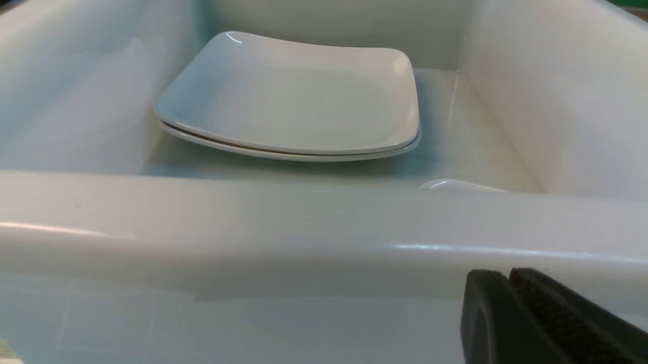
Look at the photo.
So how far away from us is the spot at pixel (71,131) in this picture? From the lens, the spot at pixel (71,131) is about 28.4 centimetres away.
How much distance separates the camera from the spot at pixel (602,124)? Seen from the camera, the spot at pixel (602,124) lies at a depth of 32.5 centimetres.
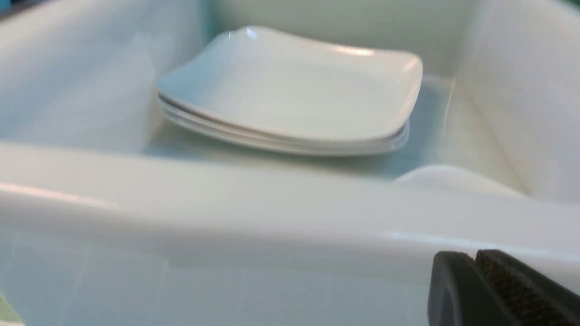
So how far away from us is the spot at pixel (401,44) in this picture? From the lens, the spot at pixel (401,44) is about 56.8 centimetres away.
How much distance separates the camera from the spot at pixel (446,52)? Seen from the camera, the spot at pixel (446,52) lies at a depth of 56.4 centimetres.
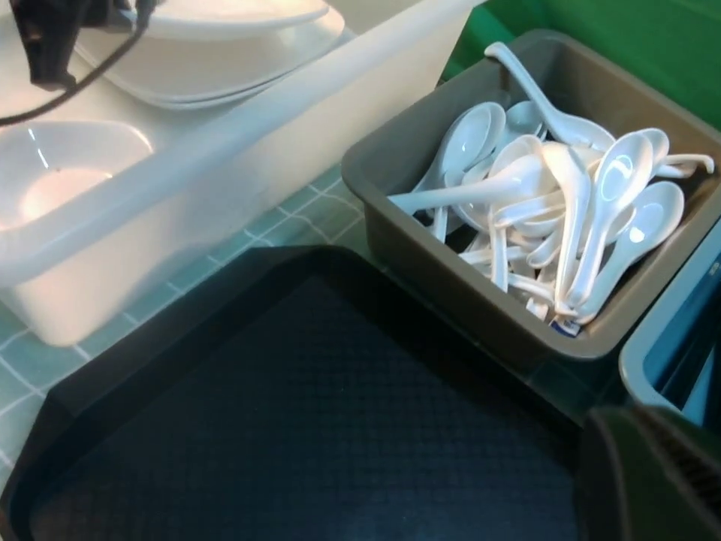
So how far away from us is the spot at pixel (252,509) in this picture? From the lens, the spot at pixel (252,509) is about 42.2 centimetres away.
How much distance separates the camera from the spot at pixel (554,327)? Seen from the camera, the spot at pixel (554,327) lies at a depth of 48.6 centimetres.
